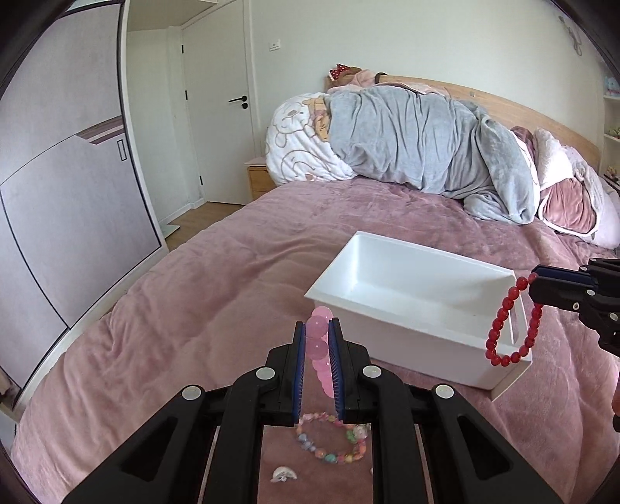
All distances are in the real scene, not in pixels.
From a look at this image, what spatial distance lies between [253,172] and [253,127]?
22.08 inches

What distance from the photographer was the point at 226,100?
152.7 cm

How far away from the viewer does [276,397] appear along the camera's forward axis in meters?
0.07

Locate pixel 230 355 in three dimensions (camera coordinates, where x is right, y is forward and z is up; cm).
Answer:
(-11.4, 30.4, -12.2)

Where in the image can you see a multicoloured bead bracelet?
(333,440)

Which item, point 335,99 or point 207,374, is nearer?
point 207,374

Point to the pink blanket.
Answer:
[194, 310]

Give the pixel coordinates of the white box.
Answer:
(407, 310)

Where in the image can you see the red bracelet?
(512, 326)

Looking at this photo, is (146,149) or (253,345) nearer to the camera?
(253,345)

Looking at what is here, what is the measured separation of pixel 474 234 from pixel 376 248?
1.251 ft

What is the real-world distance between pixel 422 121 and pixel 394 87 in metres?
0.22

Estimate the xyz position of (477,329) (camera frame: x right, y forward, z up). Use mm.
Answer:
(281, 324, -105)

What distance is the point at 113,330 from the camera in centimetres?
29.4

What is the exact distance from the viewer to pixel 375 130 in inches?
28.75

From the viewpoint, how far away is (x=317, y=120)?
29.52 inches

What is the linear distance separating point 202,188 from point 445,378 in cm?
259.6

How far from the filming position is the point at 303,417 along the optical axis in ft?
0.78

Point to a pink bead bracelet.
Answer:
[321, 351]

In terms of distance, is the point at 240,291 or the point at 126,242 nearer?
the point at 240,291

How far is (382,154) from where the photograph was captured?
29.95 inches

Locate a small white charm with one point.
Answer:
(283, 474)

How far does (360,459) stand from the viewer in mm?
197
